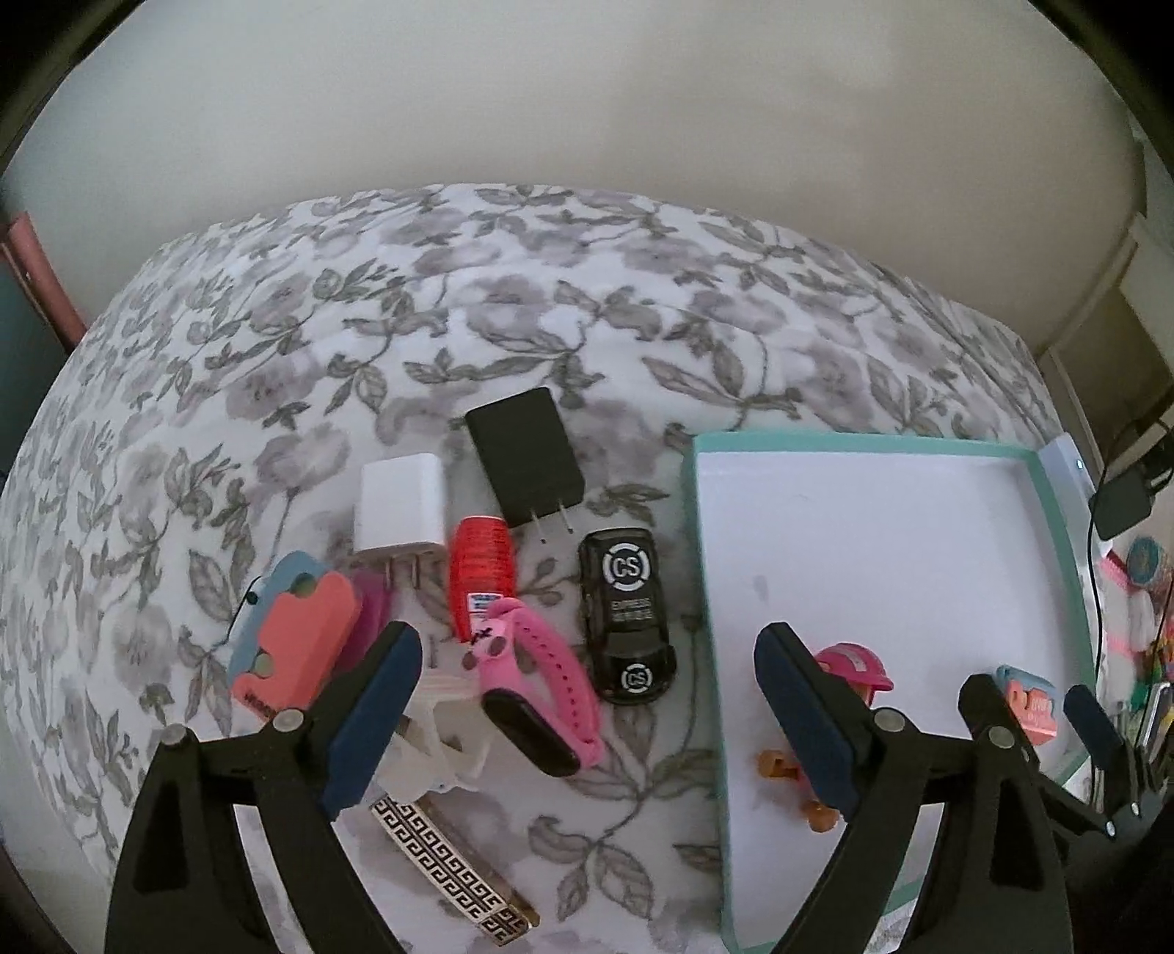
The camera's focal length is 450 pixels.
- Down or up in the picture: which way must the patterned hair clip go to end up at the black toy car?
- Up.
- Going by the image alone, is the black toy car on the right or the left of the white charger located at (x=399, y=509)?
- Right.
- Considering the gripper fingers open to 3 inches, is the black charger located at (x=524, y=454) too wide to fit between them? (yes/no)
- No.
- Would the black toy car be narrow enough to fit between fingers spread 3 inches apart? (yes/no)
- Yes.
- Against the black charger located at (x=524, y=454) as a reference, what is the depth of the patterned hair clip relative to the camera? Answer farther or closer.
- Closer.
